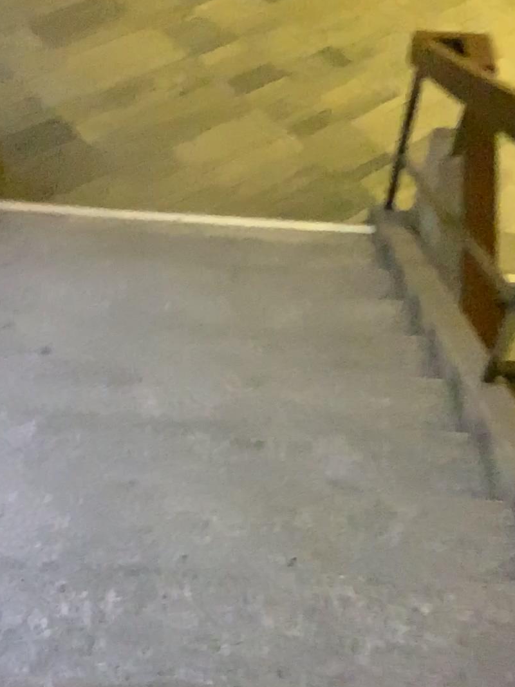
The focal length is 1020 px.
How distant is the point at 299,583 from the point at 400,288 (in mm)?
1988

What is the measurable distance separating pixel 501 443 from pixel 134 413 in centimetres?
99

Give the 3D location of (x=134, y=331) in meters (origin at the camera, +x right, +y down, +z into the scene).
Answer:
(-0.40, -0.04, 3.32)

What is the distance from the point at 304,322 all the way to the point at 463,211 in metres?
0.86

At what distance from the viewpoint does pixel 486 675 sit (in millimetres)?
1900

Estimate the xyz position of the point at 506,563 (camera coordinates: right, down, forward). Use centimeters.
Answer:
(56, 49, 227)

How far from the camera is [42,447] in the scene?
2555 mm

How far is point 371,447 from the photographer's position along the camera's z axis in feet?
8.95

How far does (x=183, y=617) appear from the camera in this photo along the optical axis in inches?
78.1

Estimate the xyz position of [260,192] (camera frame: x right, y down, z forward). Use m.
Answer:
(0.01, -0.72, 4.90)

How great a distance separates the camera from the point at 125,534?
7.24 feet

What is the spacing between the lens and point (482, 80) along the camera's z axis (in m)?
3.04

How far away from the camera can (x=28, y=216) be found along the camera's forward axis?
447cm

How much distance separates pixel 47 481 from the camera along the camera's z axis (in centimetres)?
240

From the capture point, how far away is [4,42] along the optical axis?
15.2 feet
